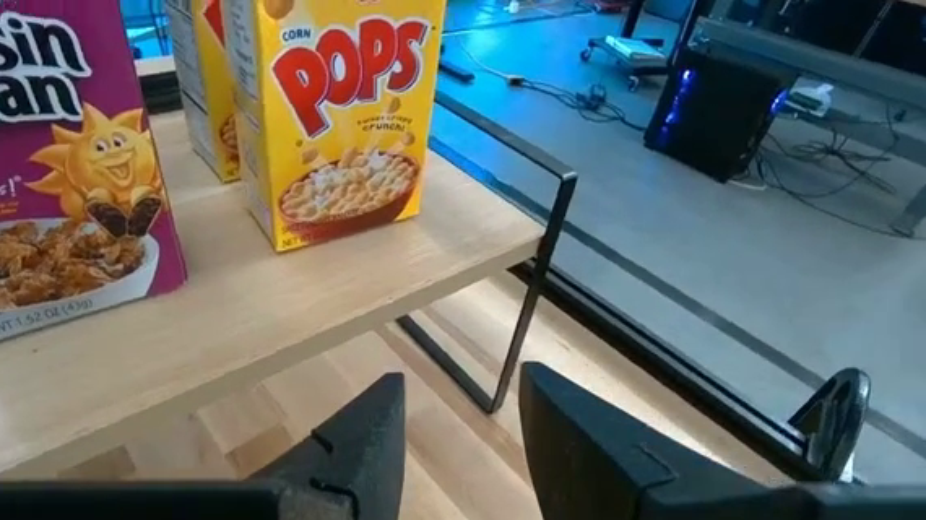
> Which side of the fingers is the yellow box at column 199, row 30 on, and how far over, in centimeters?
10.0 cm left.
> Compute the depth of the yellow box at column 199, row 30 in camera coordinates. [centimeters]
21.7 cm.
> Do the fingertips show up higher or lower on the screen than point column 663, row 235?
Lower.
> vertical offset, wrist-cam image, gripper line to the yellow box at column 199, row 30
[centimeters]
8.1 cm up.
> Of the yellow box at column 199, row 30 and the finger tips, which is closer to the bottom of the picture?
The finger tips.
